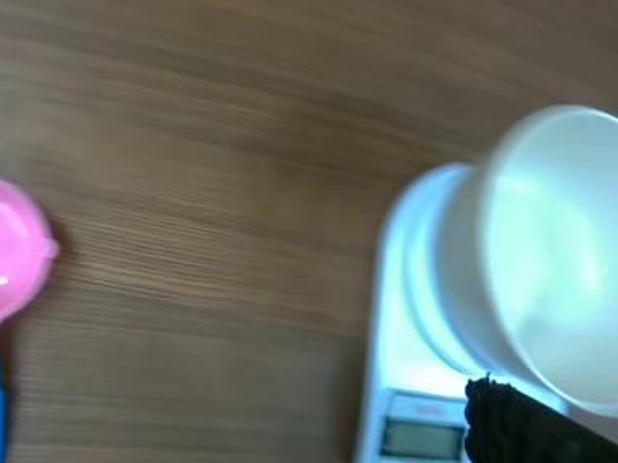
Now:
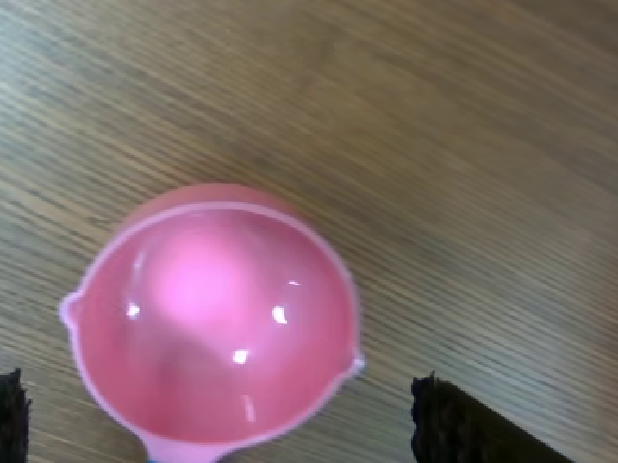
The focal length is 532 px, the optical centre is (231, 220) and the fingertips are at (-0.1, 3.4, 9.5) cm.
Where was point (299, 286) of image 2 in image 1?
[4, 211]
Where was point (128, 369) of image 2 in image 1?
out of view
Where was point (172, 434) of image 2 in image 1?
out of view
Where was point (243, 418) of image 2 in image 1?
[0, 300]
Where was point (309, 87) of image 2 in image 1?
[9, 126]
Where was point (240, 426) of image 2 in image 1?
out of view
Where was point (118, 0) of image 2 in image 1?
out of view
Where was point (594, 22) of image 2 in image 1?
[165, 60]
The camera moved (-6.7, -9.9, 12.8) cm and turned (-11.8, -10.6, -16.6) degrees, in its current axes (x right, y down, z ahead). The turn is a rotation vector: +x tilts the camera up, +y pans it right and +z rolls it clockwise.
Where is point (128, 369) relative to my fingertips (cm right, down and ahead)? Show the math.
Same point in image 1: out of view, so can't triangulate
Depth ≈ 15.1 cm
Right of the camera = (x - centre x) · depth / focal length = (128 - 231) · 15.1 / 532 = -2.9 cm
Down from the camera = (y - centre y) · depth / focal length = (369 - 220) · 15.1 / 532 = 4.2 cm
From the fingertips = (right, down, depth) - fingertips = (-2.9, 4.2, 15.1) - (-0.1, 3.4, 9.5) = (-2.8, 0.8, 5.6) cm
Would closing now pinch that exact spot? no
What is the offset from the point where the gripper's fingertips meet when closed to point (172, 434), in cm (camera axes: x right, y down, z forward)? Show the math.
Same point in image 1: out of view, so can't triangulate
Depth ≈ 14.8 cm
Right of the camera = (x - centre x) · depth / focal length = (172 - 231) · 14.8 / 532 = -1.6 cm
Down from the camera = (y - centre y) · depth / focal length = (434 - 220) · 14.8 / 532 = 6.0 cm
From the fingertips = (right, down, depth) - fingertips = (-1.6, 6.0, 14.8) - (-0.1, 3.4, 9.5) = (-1.5, 2.6, 5.3) cm
Would closing now pinch that exact spot? no
